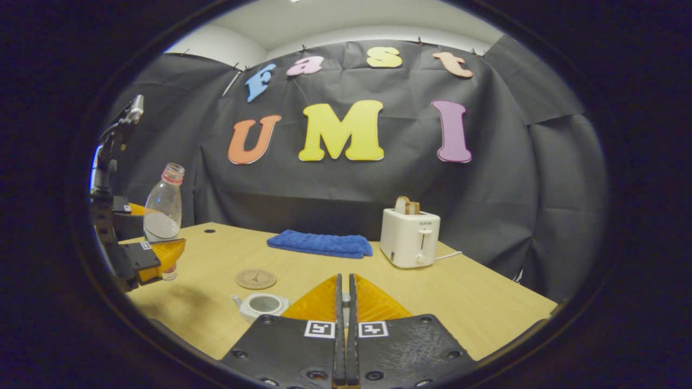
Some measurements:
How much distance separates the camera from the wooden table at pixel (x=476, y=302) (cm)? A rough figure will do. Number only.
23

How much distance separates the camera from the teapot at pixel (x=263, y=303) (cm)? A rough figure will do. Number only.
19

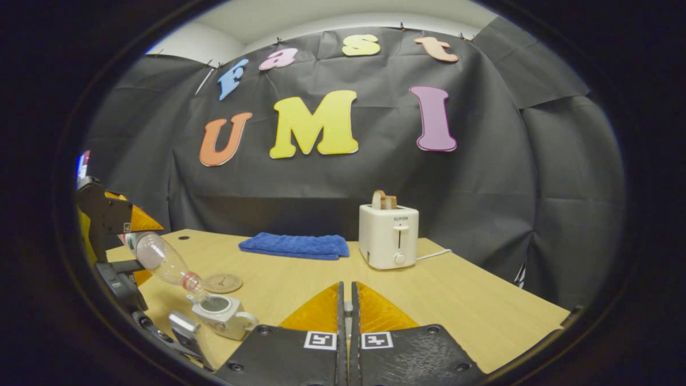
How much distance separates the camera from the wooden table at pixel (x=469, y=312) (cm)? A rough figure will do. Number only.
19

How much distance separates the camera from the white toaster at pixel (x=389, y=238) (cm)? A rough figure will do. Number only.
42

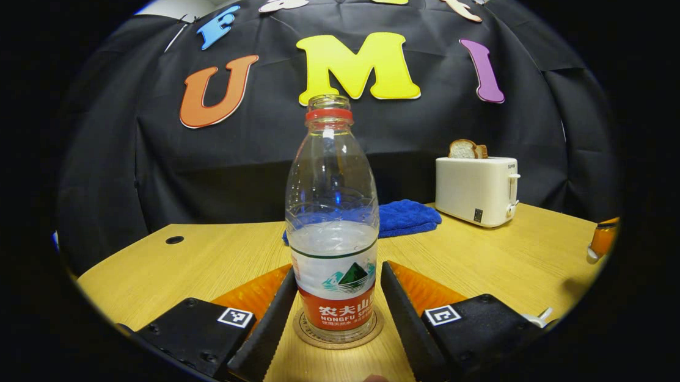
How much distance separates the camera from the spot at pixel (x=355, y=243) (cm)? A rough figure will do. Number only.
10

How much distance separates the camera from the spot at pixel (x=325, y=155) (cm)? A rough figure will do. Number only.
10

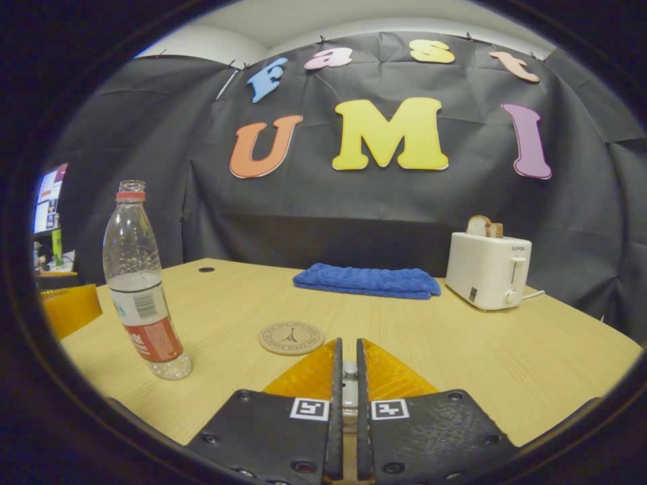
How much distance separates the camera from the spot at pixel (x=457, y=170) (cm)? A rough figure will do. Number only.
54

How much distance separates the camera from the spot at pixel (x=167, y=240) (cm)? A rough figure will do. Number only.
79

